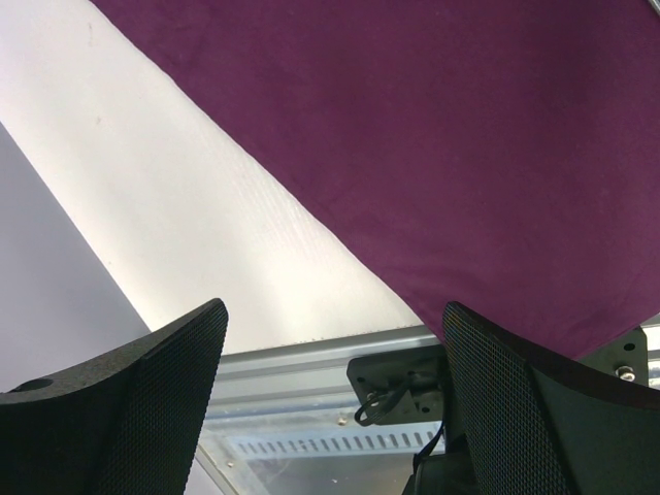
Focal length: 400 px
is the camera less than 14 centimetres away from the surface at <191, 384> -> yes
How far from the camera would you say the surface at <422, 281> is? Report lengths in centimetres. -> 26.0 centimetres
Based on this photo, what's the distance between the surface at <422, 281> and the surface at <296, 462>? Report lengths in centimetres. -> 25.5 centimetres
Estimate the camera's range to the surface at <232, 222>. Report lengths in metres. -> 0.269 metres
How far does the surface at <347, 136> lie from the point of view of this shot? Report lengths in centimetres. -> 22.3 centimetres
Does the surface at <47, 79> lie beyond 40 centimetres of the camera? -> no
